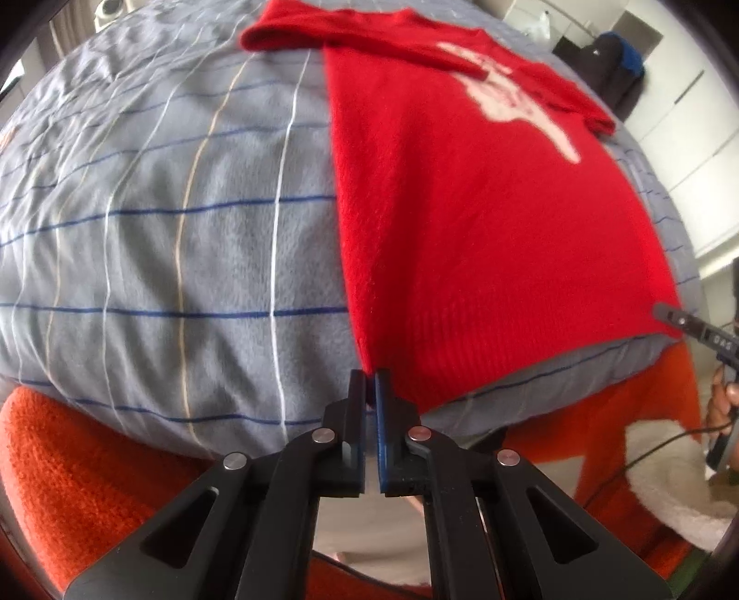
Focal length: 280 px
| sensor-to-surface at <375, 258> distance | 4.8 inches |
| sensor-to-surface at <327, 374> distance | 4.8 inches |
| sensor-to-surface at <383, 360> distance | 4.9 inches |
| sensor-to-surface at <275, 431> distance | 4.8 inches |
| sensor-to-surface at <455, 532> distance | 1.7 inches |
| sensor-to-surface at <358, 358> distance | 5.0 inches |
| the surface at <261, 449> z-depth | 4.9 inches |
